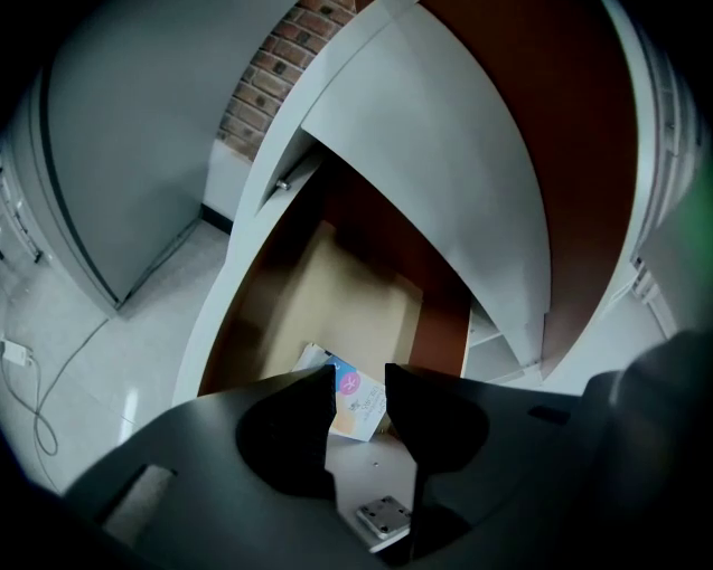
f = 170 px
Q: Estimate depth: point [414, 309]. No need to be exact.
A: Somewhere near 12in.
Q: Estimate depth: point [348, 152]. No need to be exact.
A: Somewhere near 3in.
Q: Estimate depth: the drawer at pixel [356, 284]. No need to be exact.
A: Somewhere near 9in.
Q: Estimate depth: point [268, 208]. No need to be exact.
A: Somewhere near 4in.
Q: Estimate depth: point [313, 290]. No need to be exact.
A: Somewhere near 8in.
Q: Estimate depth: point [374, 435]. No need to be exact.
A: Somewhere near 8in.
